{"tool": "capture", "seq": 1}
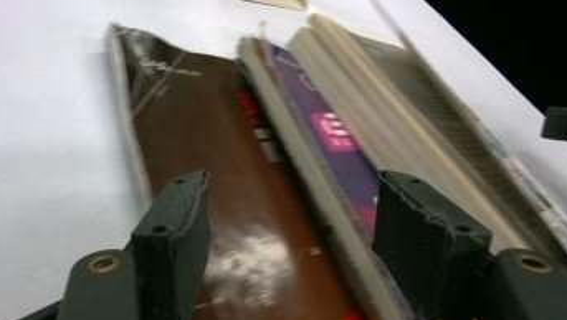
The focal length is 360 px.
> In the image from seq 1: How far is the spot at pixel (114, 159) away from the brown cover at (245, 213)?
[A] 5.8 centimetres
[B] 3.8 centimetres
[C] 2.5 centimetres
[A]
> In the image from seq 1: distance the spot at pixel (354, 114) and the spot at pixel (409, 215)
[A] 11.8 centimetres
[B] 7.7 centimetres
[A]
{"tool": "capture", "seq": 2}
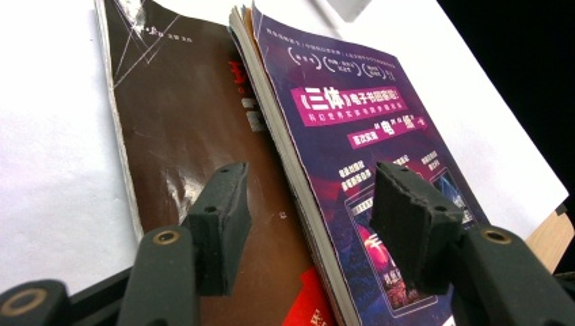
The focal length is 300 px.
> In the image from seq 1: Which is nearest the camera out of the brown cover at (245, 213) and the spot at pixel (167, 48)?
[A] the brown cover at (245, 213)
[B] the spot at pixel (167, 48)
[A]
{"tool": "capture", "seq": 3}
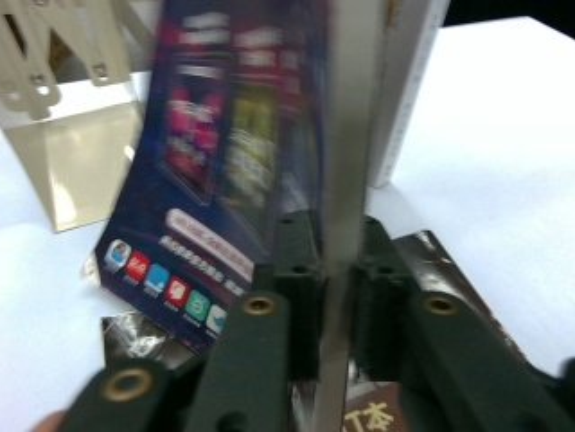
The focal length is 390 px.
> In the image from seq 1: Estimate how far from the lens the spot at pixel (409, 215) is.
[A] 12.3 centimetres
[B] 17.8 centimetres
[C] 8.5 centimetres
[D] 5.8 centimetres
[C]
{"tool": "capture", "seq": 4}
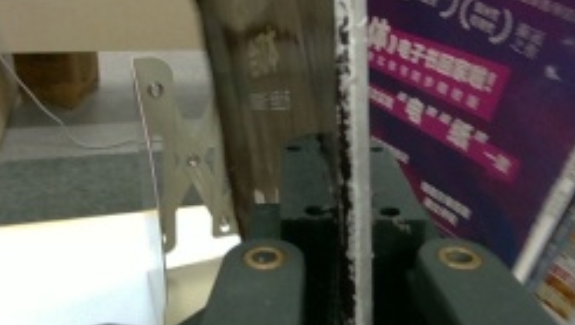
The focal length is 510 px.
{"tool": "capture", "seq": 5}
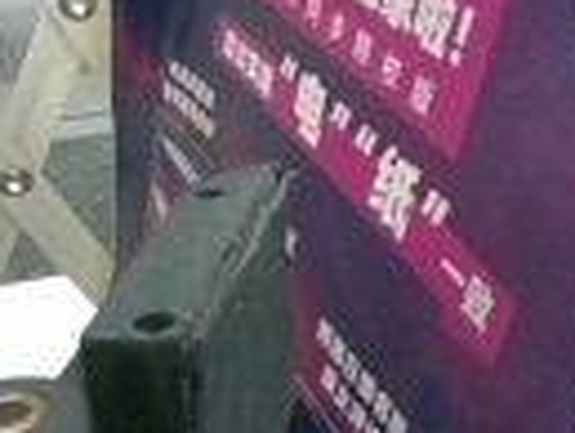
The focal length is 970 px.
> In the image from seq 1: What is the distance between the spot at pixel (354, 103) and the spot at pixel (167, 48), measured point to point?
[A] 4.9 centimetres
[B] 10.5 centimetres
[B]
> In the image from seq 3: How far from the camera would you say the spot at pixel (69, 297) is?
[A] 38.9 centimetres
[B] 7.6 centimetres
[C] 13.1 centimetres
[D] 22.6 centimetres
[D]
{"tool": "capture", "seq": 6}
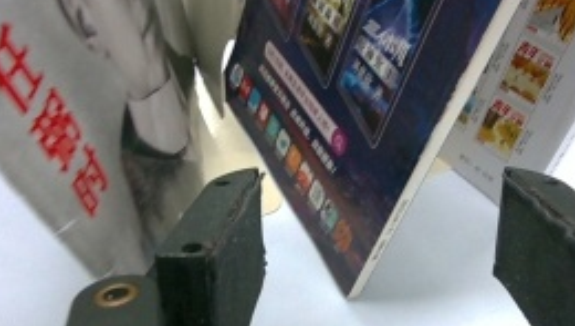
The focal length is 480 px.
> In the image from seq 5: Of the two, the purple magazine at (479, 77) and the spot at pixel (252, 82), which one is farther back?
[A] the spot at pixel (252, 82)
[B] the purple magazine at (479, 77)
[A]
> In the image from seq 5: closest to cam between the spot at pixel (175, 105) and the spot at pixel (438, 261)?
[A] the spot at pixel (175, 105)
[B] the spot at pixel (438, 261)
[B]
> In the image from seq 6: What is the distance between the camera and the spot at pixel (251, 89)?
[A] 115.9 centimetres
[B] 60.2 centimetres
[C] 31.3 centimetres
[C]
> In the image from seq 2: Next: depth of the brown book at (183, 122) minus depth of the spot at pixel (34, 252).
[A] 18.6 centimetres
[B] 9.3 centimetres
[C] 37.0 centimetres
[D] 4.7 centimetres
[D]
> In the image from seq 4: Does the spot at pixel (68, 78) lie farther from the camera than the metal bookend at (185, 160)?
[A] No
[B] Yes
[B]
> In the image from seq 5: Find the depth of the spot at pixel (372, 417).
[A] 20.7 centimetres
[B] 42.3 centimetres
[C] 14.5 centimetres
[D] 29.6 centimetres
[C]
